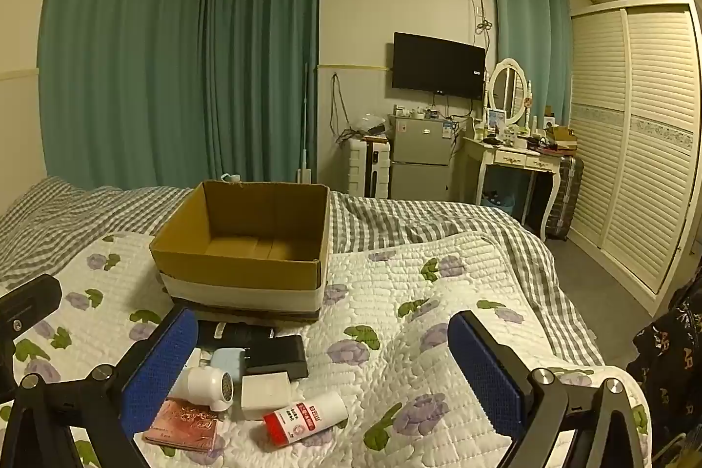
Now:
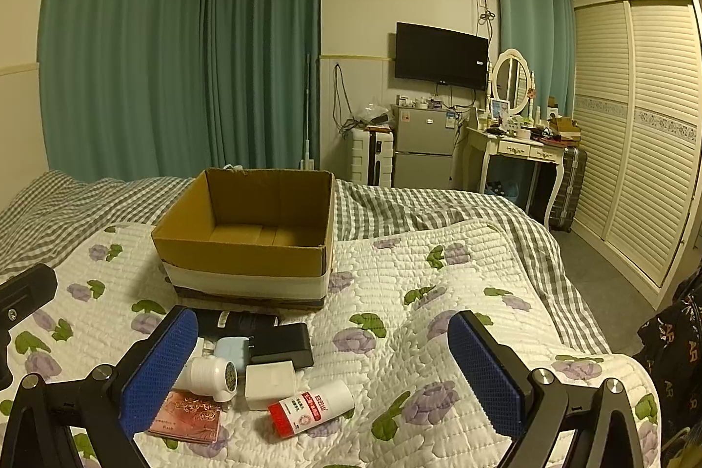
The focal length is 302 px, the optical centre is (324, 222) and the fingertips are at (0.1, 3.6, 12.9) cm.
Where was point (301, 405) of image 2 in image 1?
[296, 415]
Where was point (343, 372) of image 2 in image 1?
[337, 383]
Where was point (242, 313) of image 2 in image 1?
[238, 324]
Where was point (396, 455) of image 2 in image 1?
[387, 464]
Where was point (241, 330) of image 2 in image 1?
[237, 341]
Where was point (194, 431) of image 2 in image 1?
[191, 439]
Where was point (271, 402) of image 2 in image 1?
[266, 412]
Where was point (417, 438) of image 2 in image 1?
[407, 448]
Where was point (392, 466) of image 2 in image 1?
out of view
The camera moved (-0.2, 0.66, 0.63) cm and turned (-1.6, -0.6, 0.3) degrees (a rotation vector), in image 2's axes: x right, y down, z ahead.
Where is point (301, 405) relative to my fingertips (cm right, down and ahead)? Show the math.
Match in image 1: (296, 415)
Lens distortion: too large to triangulate
Depth ≈ 23.1 cm
Right of the camera ≈ -2.0 cm
Down from the camera ≈ 16.2 cm
Offset = (right, down, depth) - fingertips = (-2.0, 16.2, 23.1) - (0.1, 3.6, 12.9) = (-2.1, 12.6, 10.2) cm
Between the fingers? no
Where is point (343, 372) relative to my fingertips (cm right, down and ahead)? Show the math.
Match in image 1: (337, 383)
Lens distortion: too large to triangulate
Depth ≈ 29.5 cm
Right of the camera ≈ 2.1 cm
Down from the camera ≈ 16.0 cm
Offset = (right, down, depth) - fingertips = (2.1, 16.0, 29.5) - (0.1, 3.6, 12.9) = (2.0, 12.4, 16.6) cm
Between the fingers? no
